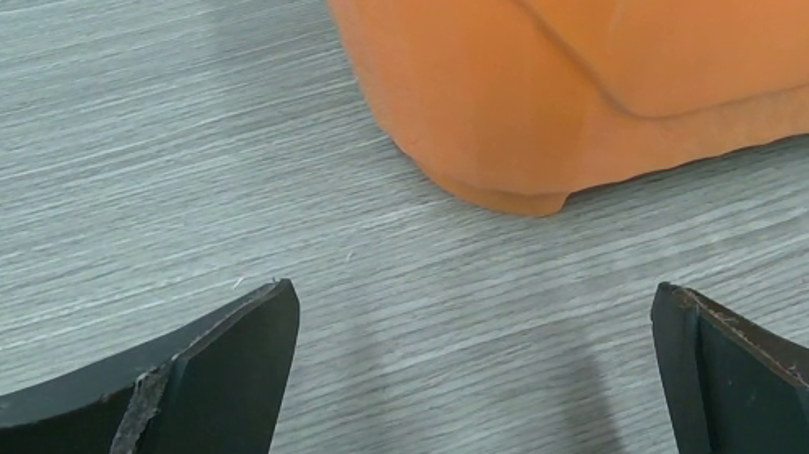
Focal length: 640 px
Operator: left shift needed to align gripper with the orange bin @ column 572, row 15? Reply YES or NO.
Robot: NO
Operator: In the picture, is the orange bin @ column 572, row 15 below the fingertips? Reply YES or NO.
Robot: NO
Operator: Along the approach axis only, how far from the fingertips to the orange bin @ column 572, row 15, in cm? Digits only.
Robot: 3.5
